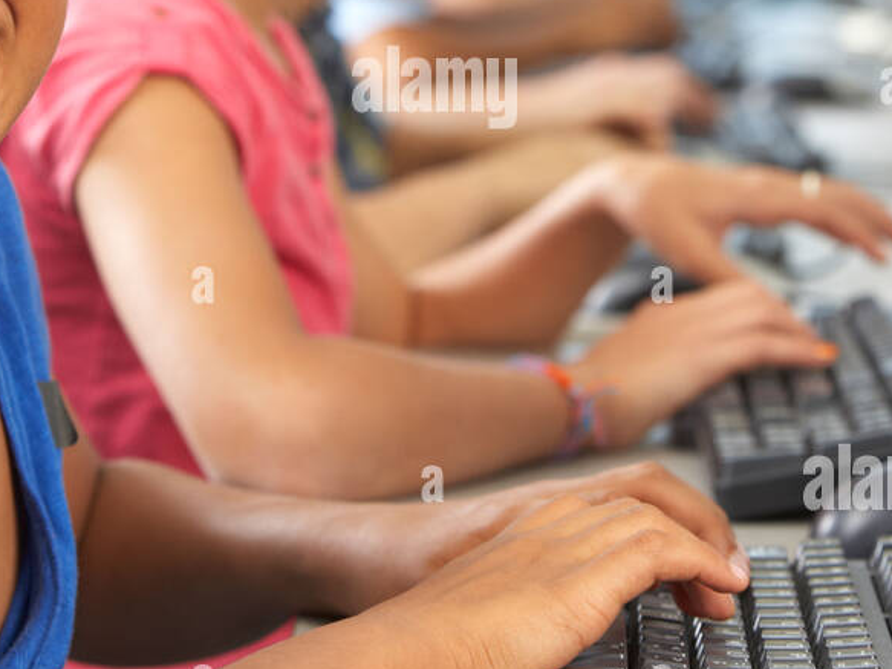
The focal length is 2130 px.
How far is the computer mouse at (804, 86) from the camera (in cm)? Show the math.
Edge pixels: (772, 87), (837, 88)
Physical size: about 8.4 cm
Size in pixels = sqrt((837 - 772)^2 + (88 - 87)^2) = 65 px
Depth = focal length * physical size / size in pixels = 2130 * 8.4 / 65 = 275.3 cm
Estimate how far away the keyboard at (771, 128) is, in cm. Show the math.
Edge pixels: (712, 139), (829, 162)
Physical size: about 12.6 cm
Size in pixels = sqrt((829 - 712)^2 + (162 - 139)^2) = 119 px
Depth = focal length * physical size / size in pixels = 2130 * 12.6 / 119 = 225.5 cm
